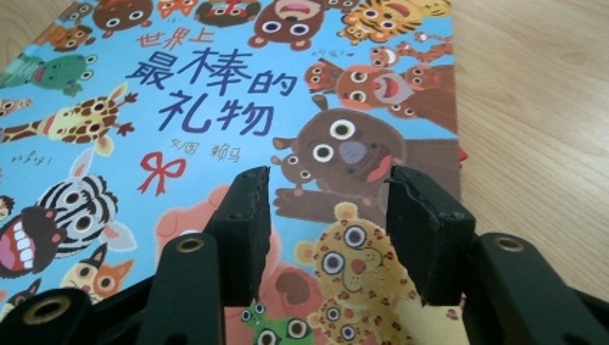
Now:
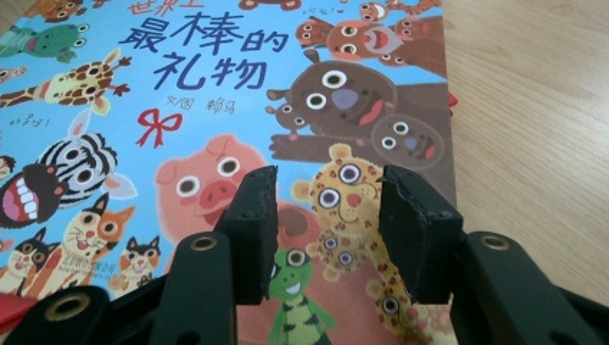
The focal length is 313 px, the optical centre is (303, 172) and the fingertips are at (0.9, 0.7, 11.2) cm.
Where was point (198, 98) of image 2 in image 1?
[203, 143]
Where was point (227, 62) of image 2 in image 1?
[234, 104]
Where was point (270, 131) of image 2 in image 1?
[275, 184]
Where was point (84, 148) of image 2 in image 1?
[84, 192]
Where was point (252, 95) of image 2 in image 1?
[257, 142]
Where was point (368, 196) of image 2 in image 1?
[373, 262]
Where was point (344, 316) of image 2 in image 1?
out of view
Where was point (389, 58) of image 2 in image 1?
[399, 109]
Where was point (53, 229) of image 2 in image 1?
[48, 281]
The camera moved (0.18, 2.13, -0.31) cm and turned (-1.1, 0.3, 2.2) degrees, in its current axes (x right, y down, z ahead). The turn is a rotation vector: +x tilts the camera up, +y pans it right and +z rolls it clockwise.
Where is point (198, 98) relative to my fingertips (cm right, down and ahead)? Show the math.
In image 1: (203, 143)
Lens distortion: small
With the camera's turn undone = (203, 143) rotated by (1.1, -0.3, -2.2) degrees = (200, 141)
Disparity in y = 141 - 98 = 43 px
Pixels from centre = 141 - 172 = -31 px
Depth = (focal length * move down - pixels from centre * move ahead) / disparity = (313 * 2.13 - (-31) * (-0.31)) / 43 = (666.69 - 9.61) / 43 = 657.08 / 43 = 15.3 cm
Right of the camera = (x - centre x) * depth / focal length = (198 - 303) * 15.3 / 313 = -5.1 cm
Down from the camera = (y - centre y) * depth / focal length = (98 - 172) * 15.3 / 313 = -3.6 cm
From the fingertips = (right, down, depth) - fingertips = (-5.1, -3.6, 15.3) - (0.9, 0.7, 11.2) = (-6.0, -4.3, 4.1) cm
If I closed now, would that point be between the fingertips? no
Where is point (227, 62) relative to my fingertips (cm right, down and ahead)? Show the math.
In image 1: (234, 104)
Lens distortion: small
With the camera's turn undone = (234, 104) rotated by (1.1, -0.3, -2.2) degrees = (229, 100)
Disparity in y = 100 - 62 = 38 px
Pixels from centre = 100 - 172 = -72 px
Depth = (focal length * move down - pixels from centre * move ahead) / disparity = (313 * 2.13 - (-72) * (-0.31)) / 38 = (666.69 - 22.32) / 38 = 644.37 / 38 = 17.0 cm
Right of the camera = (x - centre x) * depth / focal length = (227 - 303) * 17.0 / 313 = -4.1 cm
Down from the camera = (y - centre y) * depth / focal length = (62 - 172) * 17.0 / 313 = -6.0 cm
From the fingertips = (right, down, depth) - fingertips = (-4.1, -6.0, 17.0) - (0.9, 0.7, 11.2) = (-5.0, -6.7, 5.8) cm
If I closed now, would that point be between the fingertips? no
